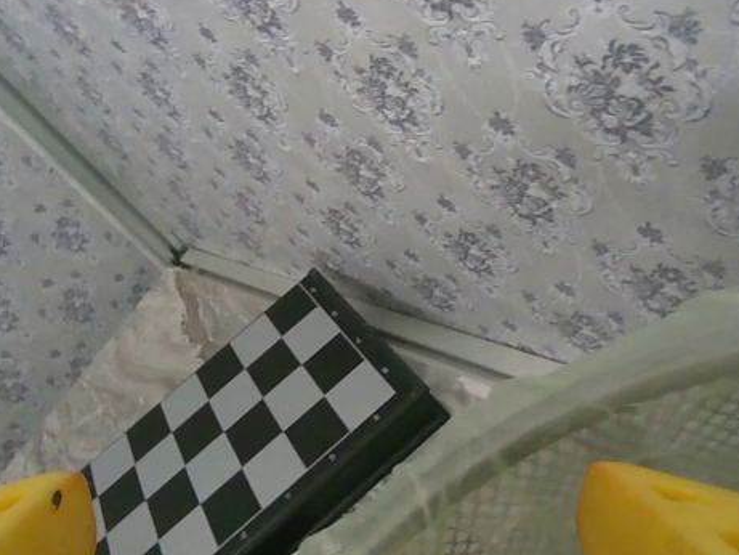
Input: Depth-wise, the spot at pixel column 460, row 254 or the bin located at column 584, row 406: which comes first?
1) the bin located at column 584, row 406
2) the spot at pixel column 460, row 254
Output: 1) the bin located at column 584, row 406
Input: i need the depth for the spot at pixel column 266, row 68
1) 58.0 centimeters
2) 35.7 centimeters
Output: 2) 35.7 centimeters
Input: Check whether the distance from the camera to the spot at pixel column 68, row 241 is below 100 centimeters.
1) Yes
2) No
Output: 1) Yes
